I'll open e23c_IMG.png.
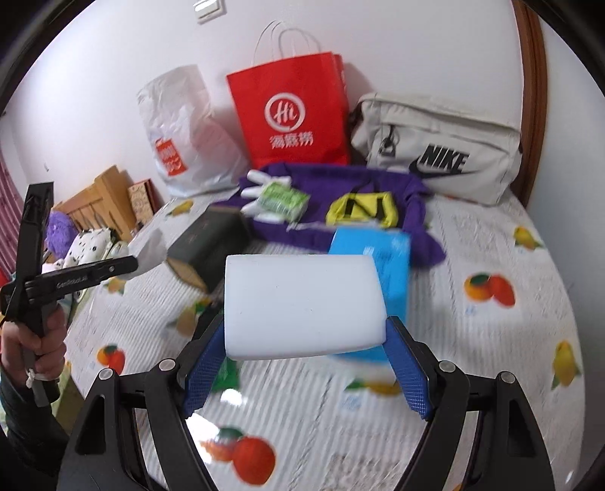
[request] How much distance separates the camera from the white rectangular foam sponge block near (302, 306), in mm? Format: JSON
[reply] {"value_mm": 106}
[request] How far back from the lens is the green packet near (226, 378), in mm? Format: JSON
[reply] {"value_mm": 214}
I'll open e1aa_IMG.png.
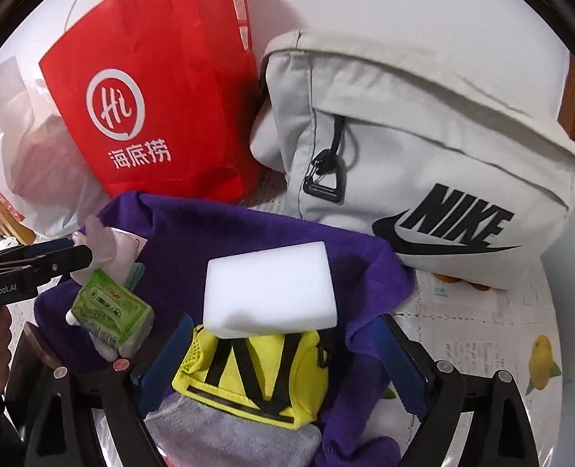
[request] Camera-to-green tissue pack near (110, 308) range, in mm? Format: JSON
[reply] {"value_mm": 152}
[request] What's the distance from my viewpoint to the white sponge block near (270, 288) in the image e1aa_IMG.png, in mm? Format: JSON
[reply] {"value_mm": 139}
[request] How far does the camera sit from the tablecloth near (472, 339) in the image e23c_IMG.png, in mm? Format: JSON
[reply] {"value_mm": 195}
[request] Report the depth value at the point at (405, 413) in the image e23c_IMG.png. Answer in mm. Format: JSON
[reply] {"value_mm": 162}
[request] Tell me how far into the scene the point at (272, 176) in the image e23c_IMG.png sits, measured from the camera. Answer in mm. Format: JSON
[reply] {"value_mm": 496}
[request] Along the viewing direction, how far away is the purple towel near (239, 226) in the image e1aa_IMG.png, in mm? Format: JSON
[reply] {"value_mm": 227}
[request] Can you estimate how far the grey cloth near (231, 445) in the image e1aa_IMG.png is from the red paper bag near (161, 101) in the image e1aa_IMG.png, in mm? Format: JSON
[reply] {"value_mm": 270}
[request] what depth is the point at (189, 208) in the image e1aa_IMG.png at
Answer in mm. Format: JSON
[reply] {"value_mm": 237}
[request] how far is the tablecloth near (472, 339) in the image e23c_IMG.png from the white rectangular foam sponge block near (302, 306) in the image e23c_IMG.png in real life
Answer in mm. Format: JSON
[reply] {"value_mm": 214}
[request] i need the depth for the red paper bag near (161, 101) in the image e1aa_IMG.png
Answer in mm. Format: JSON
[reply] {"value_mm": 169}
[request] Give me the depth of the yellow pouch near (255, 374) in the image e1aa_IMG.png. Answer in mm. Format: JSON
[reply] {"value_mm": 140}
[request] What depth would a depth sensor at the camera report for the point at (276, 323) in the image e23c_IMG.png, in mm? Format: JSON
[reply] {"value_mm": 100}
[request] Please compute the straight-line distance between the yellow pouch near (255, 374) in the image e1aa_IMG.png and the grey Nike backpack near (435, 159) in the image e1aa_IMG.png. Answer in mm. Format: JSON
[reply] {"value_mm": 187}
